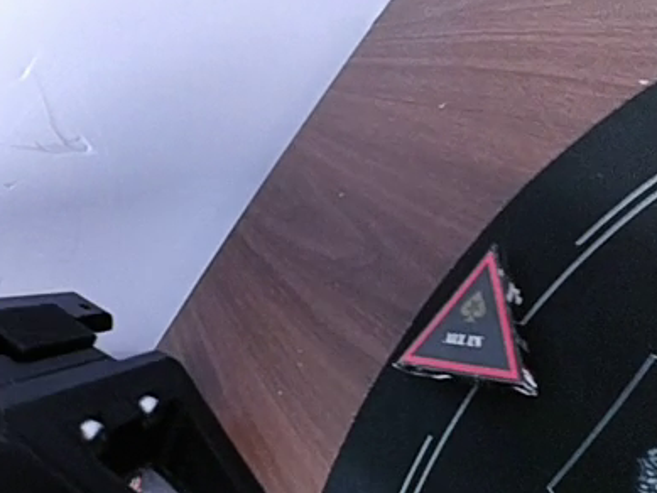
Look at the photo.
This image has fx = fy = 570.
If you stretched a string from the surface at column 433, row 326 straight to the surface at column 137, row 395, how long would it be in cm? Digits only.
15.8
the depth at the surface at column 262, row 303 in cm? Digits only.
37.5
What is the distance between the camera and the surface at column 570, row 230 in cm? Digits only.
22.5
